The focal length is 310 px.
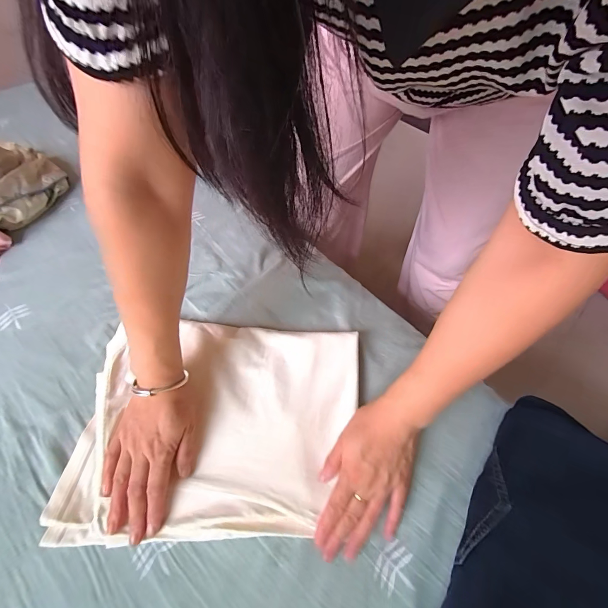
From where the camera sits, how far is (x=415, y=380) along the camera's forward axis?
30.1cm

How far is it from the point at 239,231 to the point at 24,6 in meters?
0.384

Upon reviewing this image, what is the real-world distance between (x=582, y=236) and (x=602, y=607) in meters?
0.337

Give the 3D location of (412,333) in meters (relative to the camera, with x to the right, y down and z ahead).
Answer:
(0.168, 0.047, 0.472)

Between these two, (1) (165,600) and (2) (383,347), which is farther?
(2) (383,347)

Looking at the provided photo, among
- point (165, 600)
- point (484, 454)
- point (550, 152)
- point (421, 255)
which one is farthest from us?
point (421, 255)

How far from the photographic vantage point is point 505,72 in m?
0.201

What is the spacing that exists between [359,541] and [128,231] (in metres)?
0.378

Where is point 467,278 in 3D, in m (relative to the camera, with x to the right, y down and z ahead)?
(0.150, -0.023, 0.280)

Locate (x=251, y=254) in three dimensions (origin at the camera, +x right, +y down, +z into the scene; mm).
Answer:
(-93, -87, 546)

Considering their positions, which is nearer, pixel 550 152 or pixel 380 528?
pixel 550 152

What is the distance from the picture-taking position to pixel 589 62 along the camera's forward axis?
142 mm

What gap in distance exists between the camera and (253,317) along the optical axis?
1.549ft

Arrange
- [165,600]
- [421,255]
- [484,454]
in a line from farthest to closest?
[421,255] > [484,454] > [165,600]

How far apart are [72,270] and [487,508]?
25.83 inches

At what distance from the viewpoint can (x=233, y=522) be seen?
12.79 inches

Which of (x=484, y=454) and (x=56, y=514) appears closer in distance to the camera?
(x=56, y=514)

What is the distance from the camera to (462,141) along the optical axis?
50.2 cm

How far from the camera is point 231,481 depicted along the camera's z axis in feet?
1.127

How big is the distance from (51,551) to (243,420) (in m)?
0.223

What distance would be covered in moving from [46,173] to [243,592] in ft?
2.459

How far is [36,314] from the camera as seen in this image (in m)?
0.469

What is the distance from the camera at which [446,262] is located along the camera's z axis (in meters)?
0.554
